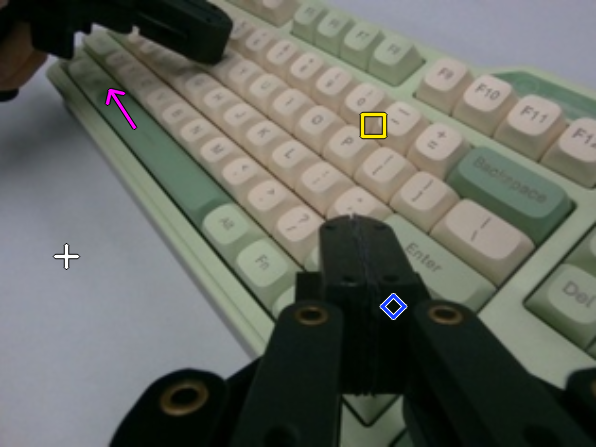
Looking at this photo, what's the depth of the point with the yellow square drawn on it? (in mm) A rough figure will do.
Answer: Estimated at 161mm.
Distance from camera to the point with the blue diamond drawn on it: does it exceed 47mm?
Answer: Yep
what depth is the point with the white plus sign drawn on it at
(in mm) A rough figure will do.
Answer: I'd estimate 203mm.
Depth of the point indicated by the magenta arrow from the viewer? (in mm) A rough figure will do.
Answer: I'd say 227mm.
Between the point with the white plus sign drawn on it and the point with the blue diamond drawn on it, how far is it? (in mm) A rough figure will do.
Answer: approx 185mm
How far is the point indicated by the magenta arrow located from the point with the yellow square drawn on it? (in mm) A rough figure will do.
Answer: Around 153mm, point to point.
